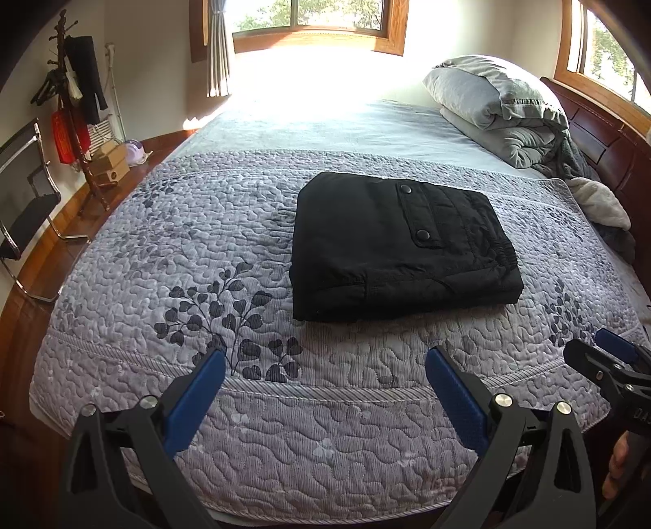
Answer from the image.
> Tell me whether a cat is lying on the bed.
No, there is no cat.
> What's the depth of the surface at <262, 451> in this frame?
205 millimetres
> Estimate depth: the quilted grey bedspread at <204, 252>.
368 millimetres
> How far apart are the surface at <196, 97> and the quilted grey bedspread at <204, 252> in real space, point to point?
2082 millimetres
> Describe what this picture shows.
A folded black garment lies on a bed with a grey quilted, leaf-patterned cover in a sunlit bedroom, with dark gripper jaws with blue pads in the foreground.
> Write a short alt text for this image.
Folded black garment on a grey quilted bed, seen from behind two grippers.
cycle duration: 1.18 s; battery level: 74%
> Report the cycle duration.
The cycle duration is 1.18 s.
